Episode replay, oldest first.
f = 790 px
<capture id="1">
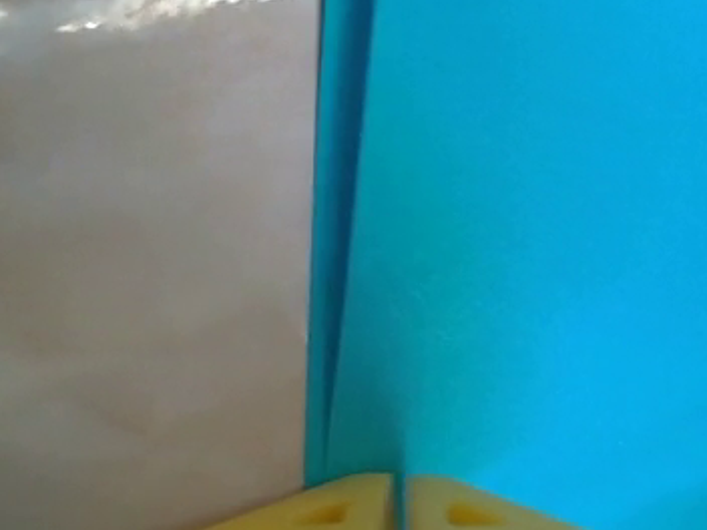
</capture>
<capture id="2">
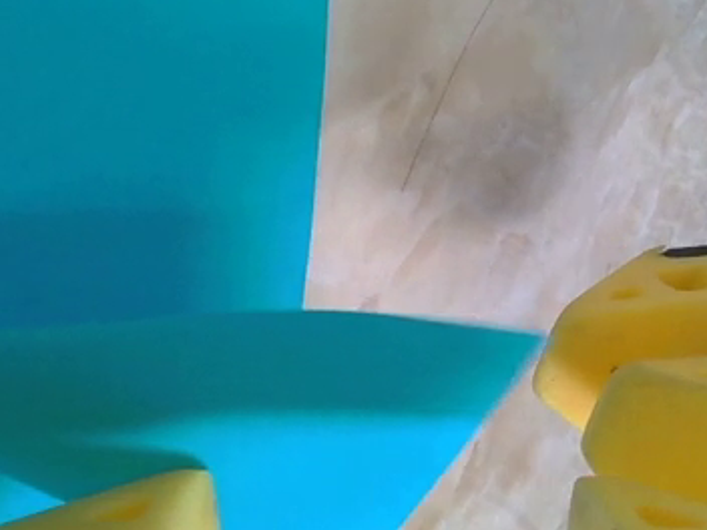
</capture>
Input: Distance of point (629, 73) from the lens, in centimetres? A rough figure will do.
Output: 24cm.
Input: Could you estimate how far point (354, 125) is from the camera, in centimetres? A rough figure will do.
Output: 13cm.
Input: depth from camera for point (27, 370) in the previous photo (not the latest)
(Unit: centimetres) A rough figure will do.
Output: It's roughly 6cm from the lens.
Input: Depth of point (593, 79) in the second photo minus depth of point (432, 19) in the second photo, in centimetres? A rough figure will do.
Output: About 7cm further away.
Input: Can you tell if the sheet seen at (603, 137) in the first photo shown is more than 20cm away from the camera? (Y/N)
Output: N
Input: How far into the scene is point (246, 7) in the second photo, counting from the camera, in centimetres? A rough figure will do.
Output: Somewhere near 11cm.
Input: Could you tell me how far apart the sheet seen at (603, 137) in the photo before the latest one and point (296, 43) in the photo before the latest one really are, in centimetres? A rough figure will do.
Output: My estimate is 4cm.
